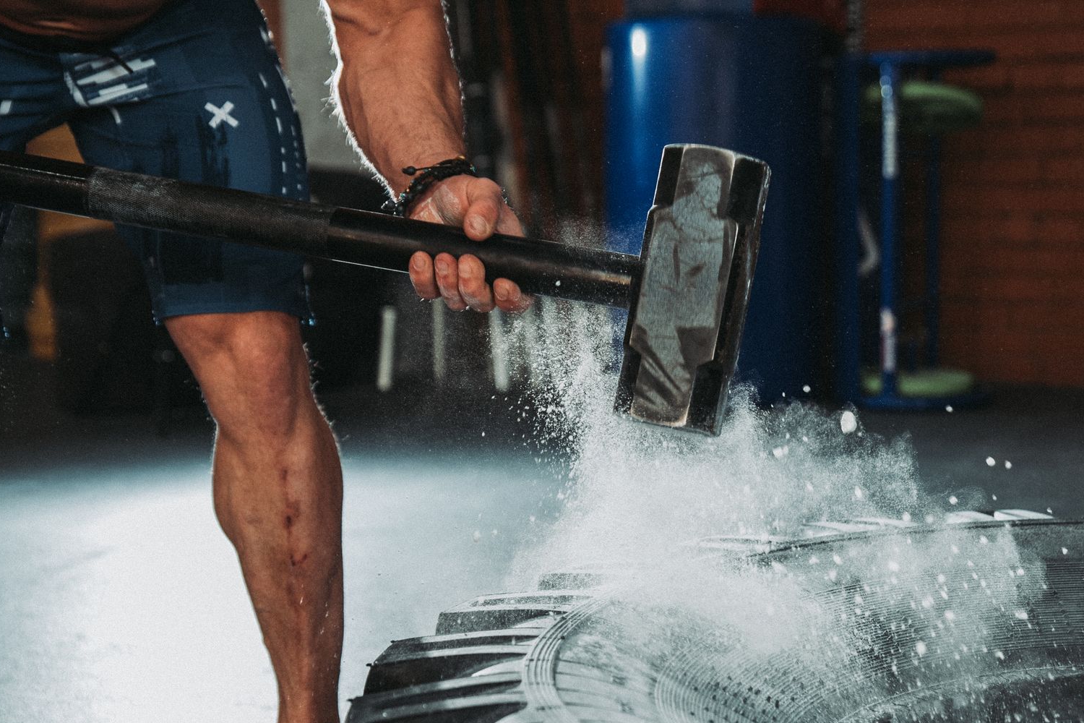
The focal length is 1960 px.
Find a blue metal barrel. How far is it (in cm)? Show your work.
Location: (746, 118)
Endpoints: (680, 17), (810, 382)
Apparent size = √((810 - 680)² + (382 - 17)²) = 387 px
Physical size ≈ 91.8 cm
Distance = focal length · physical size / apparent size = 1960 · 91.8 / 387 = 464.9 cm
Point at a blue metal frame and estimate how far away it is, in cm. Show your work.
Location: (888, 225)
Endpoints: (882, 408), (888, 52)
Apparent size = √((888 - 882)² + (408 - 52)²) = 356 px
Physical size ≈ 88.9 cm
Distance = focal length · physical size / apparent size = 1960 · 88.9 / 356 = 489.4 cm
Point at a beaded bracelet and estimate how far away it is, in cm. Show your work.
Location: (427, 181)
Endpoints: (388, 207), (465, 157)
Apparent size = √((465 - 388)² + (207 - 157)²) = 92 px
Physical size ≈ 8.8 cm
Distance = focal length · physical size / apparent size = 1960 · 8.8 / 92 = 187.5 cm
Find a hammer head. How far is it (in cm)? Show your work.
Location: (693, 286)
Endpoints: (667, 425), (719, 147)
Apparent size = √((719 - 667)² + (425 - 147)²) = 283 px
Physical size ≈ 23.9 cm
Distance = focal length · physical size / apparent size = 1960 · 23.9 / 283 = 165.5 cm
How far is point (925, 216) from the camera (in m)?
5.63
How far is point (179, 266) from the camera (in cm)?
198.0
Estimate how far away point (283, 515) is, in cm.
203.8
